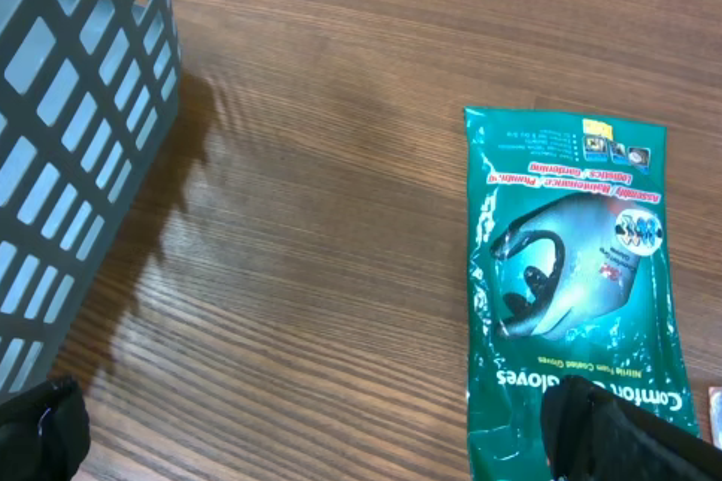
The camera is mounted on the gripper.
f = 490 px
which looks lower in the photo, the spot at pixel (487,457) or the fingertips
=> The spot at pixel (487,457)
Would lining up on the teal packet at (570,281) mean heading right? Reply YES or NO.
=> YES
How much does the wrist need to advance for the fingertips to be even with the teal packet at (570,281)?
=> Approximately 7.2 inches
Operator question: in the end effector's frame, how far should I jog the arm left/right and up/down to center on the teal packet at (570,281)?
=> 6.1 inches right; 3.4 inches down
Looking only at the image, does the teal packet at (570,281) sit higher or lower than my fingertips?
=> Higher
